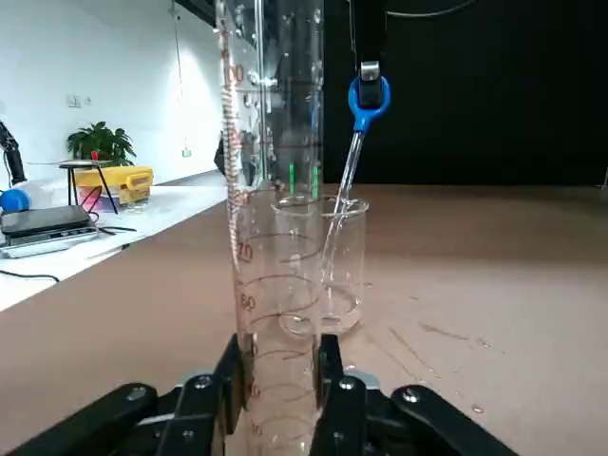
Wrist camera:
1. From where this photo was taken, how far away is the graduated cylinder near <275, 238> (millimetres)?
120 millimetres
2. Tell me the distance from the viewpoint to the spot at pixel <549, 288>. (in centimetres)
44.2 centimetres
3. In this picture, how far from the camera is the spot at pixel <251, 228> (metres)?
0.119 metres
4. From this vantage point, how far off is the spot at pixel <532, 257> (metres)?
0.545 metres
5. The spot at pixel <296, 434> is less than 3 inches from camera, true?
no
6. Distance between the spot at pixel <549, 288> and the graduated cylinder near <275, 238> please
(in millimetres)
448 millimetres
